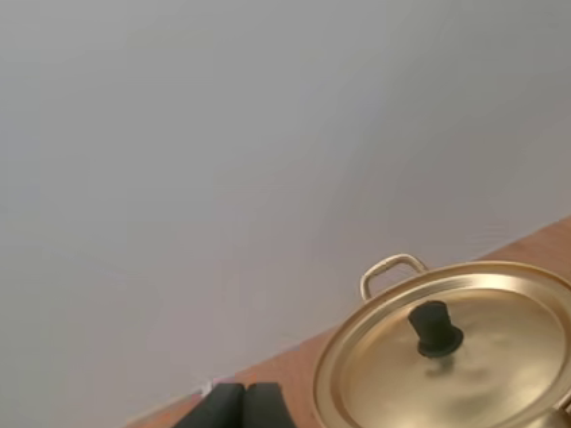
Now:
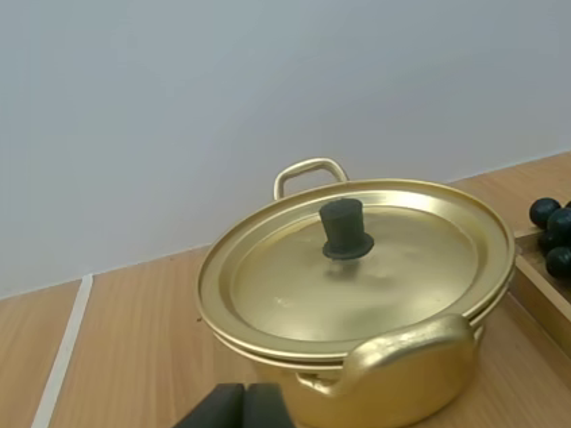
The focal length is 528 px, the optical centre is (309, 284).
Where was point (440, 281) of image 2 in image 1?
[533, 363]
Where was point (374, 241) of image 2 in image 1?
[463, 333]
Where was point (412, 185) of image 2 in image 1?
[489, 266]
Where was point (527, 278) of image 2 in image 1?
out of view
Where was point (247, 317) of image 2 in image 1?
[364, 425]
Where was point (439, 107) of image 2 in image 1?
[497, 172]
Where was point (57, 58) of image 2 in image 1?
[157, 212]
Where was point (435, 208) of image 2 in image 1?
[514, 286]
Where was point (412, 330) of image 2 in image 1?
out of view
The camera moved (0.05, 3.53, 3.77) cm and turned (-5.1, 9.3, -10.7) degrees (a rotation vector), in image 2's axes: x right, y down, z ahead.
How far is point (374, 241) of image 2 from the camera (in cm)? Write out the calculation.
In image 1: (463, 333)
Lens distortion: small
With the camera's turn undone = (463, 333) rotated by (5.1, -9.3, 10.7) degrees = (366, 304)
Shift in y = 304 - 241 = 63 px
Pixels from centre = 304 - 284 = 20 px
Depth = (focal length * move down - pixels from centre * move ahead) / shift = (528 * 3.53 - 20 * 3.77) / 63 = (1863.84 - 75.4) / 63 = 1788.44 / 63 = 28.4 cm
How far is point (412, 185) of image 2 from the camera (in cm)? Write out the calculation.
In image 1: (489, 266)
Lens distortion: small
With the camera's turn undone = (489, 266) rotated by (5.1, -9.3, 10.7) degrees = (403, 245)
Shift in y = 245 - 185 = 60 px
Pixels from centre = 245 - 284 = -39 px
Depth = (focal length * move down - pixels from centre * move ahead) / shift = (528 * 3.53 - (-39) * 3.77) / 60 = (1863.84 - (-147.03)) / 60 = 2010.87 / 60 = 33.5 cm
